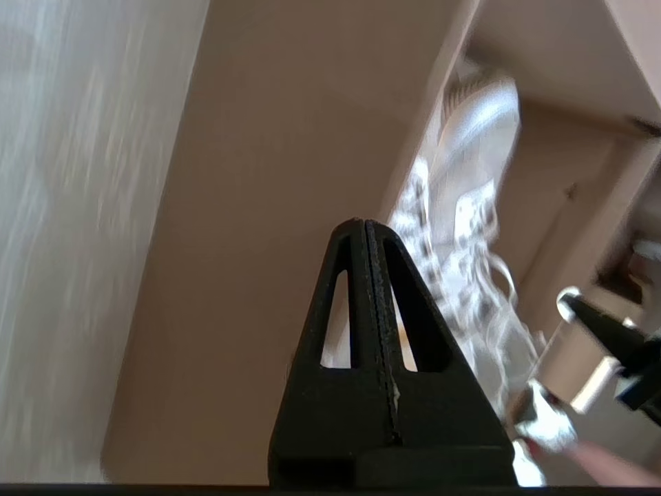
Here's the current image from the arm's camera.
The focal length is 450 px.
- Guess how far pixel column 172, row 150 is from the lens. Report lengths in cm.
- It's roughly 20.0 cm from the lens.
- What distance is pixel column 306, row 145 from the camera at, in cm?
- Close to 15.4 cm.
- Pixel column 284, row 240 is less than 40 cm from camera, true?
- yes
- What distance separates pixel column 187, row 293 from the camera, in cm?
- Pixel column 187, row 293 sits about 19.2 cm away.
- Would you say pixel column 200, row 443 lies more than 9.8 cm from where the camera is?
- yes
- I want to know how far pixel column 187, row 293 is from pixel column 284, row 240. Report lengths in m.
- The distance is about 0.060 m.
